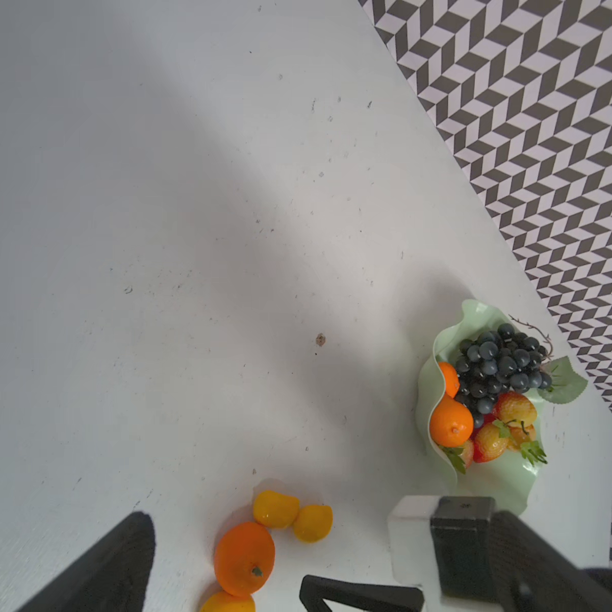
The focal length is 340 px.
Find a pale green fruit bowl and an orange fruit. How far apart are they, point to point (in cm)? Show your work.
Pale green fruit bowl: pixel (502, 479), depth ≈ 40.7 cm
Orange fruit: pixel (247, 549), depth ≈ 24.8 cm
Gap in the image plane ≈ 27.7 cm
Depth gap = 40.7 − 24.8 = 15.9 cm
Total distance = √(gap in the image plane² + depth gap²) = √(27.7² + 15.9²) = 31.9 cm
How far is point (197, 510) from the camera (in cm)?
24.6
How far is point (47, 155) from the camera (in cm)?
22.0
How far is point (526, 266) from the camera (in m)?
0.602
